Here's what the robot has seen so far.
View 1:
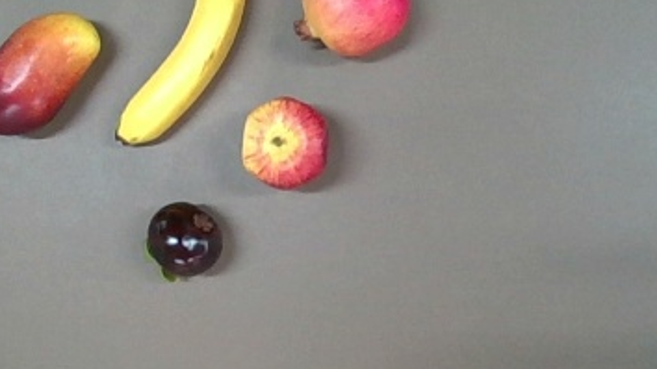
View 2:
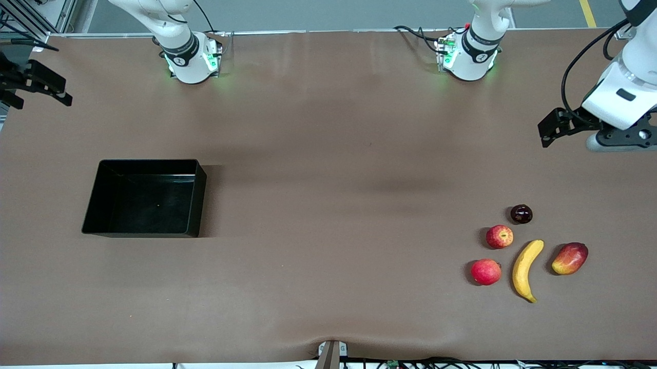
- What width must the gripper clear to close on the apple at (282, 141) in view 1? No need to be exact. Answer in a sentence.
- A grasp on the apple at (282, 141) in view 1 requires a jaw opening of about 63 millimeters.
